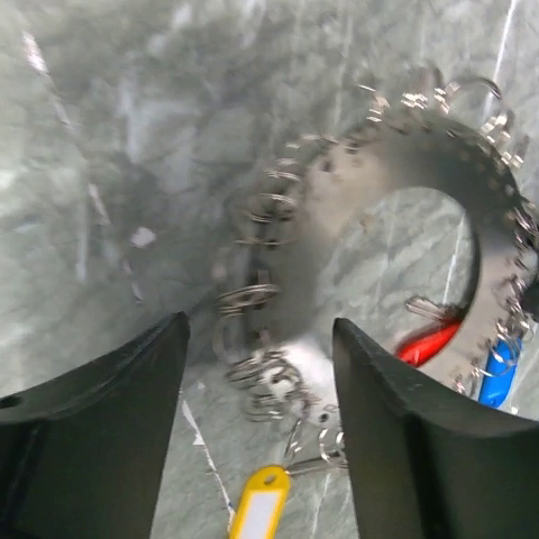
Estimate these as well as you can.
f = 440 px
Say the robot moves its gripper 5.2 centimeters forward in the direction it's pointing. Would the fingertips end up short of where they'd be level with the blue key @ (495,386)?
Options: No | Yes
No
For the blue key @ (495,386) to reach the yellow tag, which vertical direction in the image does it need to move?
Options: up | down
down
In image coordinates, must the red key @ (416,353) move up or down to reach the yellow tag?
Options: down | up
down
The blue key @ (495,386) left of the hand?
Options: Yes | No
No
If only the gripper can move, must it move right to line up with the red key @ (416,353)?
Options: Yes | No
Yes
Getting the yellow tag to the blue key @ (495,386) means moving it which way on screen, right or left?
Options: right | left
right
